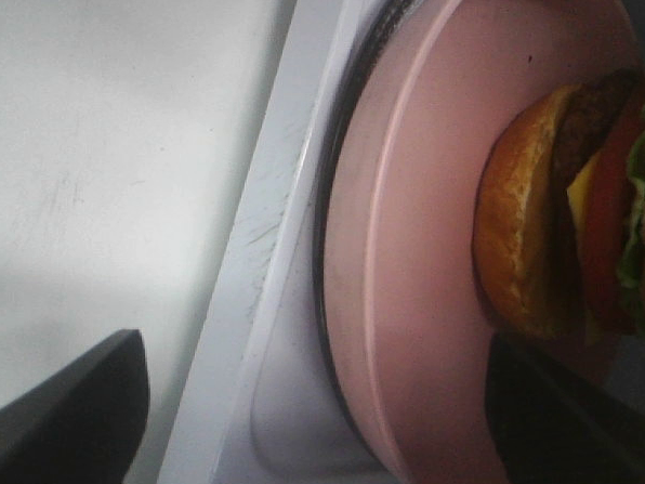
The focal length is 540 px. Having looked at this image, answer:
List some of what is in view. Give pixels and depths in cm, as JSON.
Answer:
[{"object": "pink plate", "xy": [406, 261], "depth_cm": 20.3}, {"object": "burger", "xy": [561, 205], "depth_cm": 20.2}]

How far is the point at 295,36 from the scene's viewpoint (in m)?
0.193

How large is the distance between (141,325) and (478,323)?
138mm

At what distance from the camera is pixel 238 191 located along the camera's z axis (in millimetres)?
213

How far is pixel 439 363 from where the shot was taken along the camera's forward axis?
22.0 centimetres

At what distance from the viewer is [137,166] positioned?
18.4 cm

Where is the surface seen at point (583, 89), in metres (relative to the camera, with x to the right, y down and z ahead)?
(0.101, -0.059, 0.211)

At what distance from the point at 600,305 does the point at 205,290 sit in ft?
0.479

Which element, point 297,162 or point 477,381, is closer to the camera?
point 297,162

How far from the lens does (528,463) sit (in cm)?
10.4

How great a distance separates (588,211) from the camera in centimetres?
18.8

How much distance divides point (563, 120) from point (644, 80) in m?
0.032

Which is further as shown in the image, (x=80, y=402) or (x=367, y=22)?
(x=367, y=22)

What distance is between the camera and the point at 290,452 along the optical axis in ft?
0.626

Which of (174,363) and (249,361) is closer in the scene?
(249,361)

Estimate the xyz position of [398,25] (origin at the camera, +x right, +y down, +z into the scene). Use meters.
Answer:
(0.025, -0.071, 0.176)

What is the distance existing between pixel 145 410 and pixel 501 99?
0.593 feet

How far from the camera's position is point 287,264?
174mm
